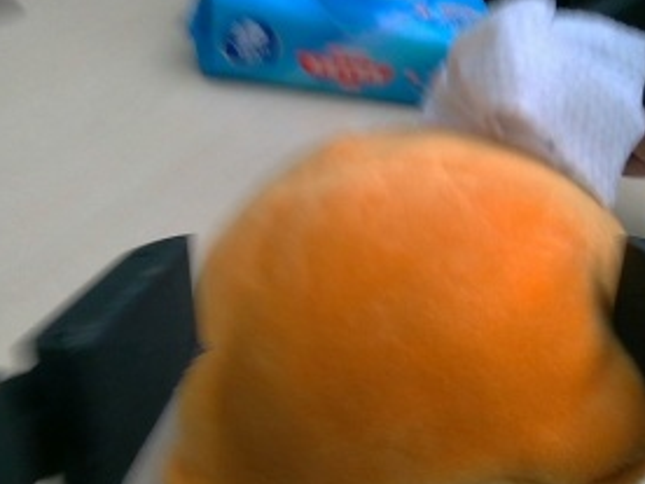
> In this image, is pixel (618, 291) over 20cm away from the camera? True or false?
false
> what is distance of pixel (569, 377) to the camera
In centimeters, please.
I'd say 8.4cm.
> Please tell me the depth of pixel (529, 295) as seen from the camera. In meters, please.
0.086m from the camera.
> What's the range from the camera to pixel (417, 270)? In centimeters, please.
Close to 8.9cm.
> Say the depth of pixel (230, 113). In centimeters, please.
The depth is 31.7cm.
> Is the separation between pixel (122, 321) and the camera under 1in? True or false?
false
